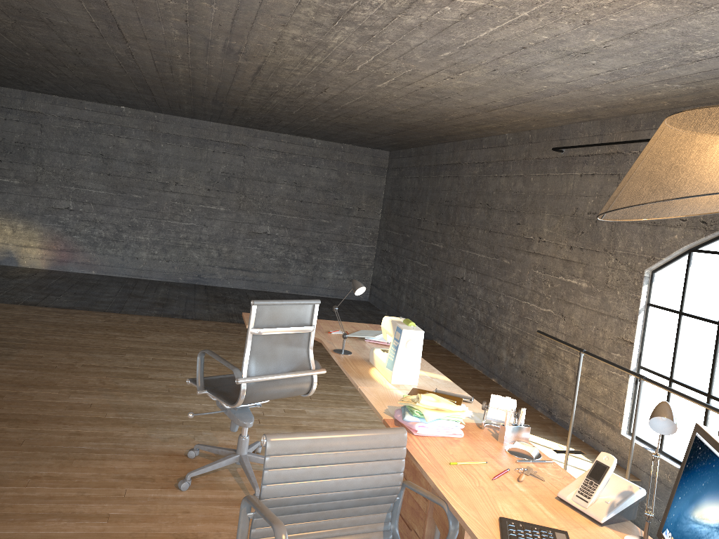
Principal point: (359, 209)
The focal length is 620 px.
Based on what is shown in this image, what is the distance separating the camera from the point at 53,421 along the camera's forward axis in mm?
3735

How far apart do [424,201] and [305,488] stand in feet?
23.0

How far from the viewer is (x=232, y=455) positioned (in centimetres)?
333

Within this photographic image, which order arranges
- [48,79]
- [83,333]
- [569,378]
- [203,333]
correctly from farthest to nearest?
[48,79] → [203,333] → [83,333] → [569,378]

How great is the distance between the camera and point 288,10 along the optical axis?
10.7 feet

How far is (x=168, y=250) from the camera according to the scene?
9.75m

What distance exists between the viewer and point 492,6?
2772 mm

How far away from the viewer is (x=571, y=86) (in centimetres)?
407

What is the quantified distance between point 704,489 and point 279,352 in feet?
7.09

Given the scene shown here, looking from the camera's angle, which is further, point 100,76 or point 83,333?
point 100,76

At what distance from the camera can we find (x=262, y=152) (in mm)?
10054

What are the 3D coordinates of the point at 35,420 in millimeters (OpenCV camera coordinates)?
(-1944, 1265, 3719)

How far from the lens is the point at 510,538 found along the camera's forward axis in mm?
1625

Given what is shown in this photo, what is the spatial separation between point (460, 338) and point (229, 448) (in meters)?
4.05

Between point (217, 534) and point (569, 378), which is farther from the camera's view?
point (569, 378)

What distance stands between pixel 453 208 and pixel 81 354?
4.47 m

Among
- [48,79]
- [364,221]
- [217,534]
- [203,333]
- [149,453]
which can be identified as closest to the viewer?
[217,534]

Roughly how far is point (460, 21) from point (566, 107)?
2.05m

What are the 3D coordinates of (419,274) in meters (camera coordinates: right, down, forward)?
(0.82, 0.90, 8.49)

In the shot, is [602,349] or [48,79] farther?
[48,79]

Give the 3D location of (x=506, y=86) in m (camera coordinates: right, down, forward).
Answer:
(1.03, -0.86, 4.34)

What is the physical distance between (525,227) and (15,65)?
5.64 metres

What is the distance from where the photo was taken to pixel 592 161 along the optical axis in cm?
510
